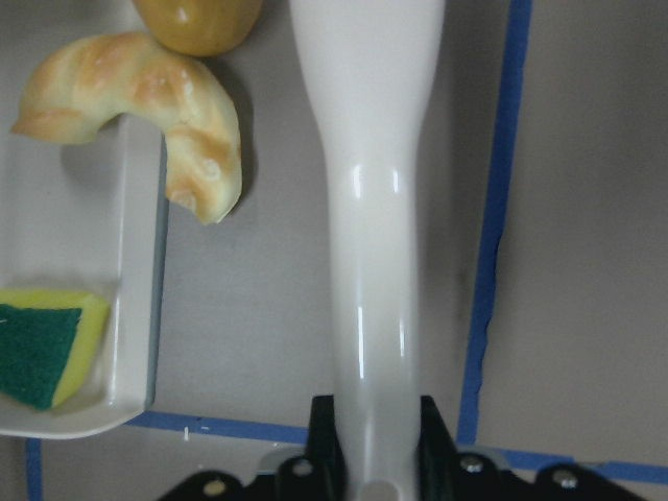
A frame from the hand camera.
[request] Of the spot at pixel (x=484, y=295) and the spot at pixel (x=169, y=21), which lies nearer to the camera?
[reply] The spot at pixel (x=169, y=21)
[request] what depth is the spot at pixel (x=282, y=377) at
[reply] 0.251 metres
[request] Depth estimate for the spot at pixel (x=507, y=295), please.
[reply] 0.235 metres
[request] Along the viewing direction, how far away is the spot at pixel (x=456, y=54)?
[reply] 0.221 metres
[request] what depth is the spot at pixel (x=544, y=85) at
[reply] 0.220 metres
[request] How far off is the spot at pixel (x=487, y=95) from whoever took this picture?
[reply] 0.223 metres
